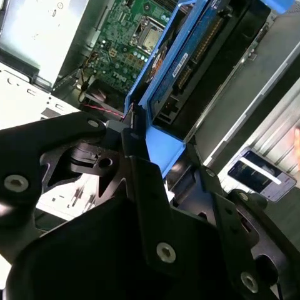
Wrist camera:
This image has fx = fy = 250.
depth to the disk at (192, 56) (centimeters): 14.0
the spot at pixel (244, 276) vs the spot at pixel (26, 23) closest: spot at pixel (244, 276)
the spot at pixel (26, 23) distance from the disk at (192, 56) (centimeters): 23.8
the spot at pixel (65, 14) distance from viewpoint (centimeters): 27.7
the spot at pixel (225, 136) z-depth (centimeters): 34.2
the spot at pixel (274, 265) distance from lens (centimeters): 9.8
